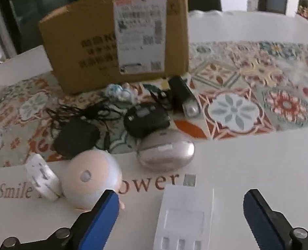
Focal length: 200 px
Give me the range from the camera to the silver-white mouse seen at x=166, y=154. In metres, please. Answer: 0.204
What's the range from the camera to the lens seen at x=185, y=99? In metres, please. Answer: 0.258
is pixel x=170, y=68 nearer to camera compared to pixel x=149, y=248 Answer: no
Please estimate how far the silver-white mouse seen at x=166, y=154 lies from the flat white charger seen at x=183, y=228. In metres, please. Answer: 0.076
